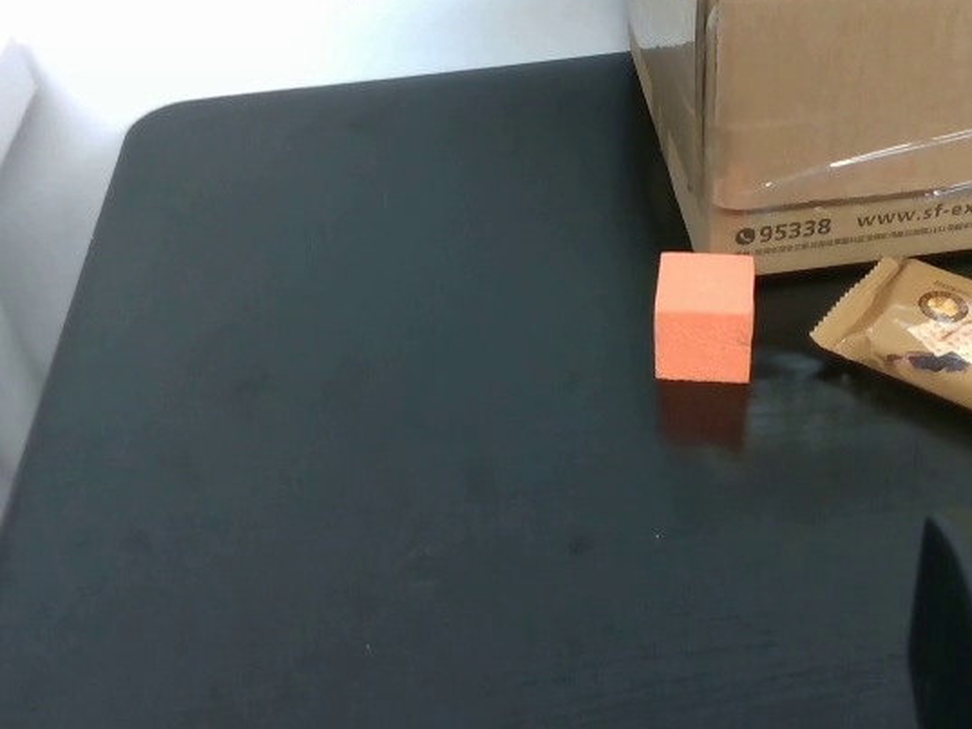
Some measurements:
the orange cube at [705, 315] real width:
3.5 cm
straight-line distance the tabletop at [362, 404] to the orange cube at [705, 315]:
13.2 cm
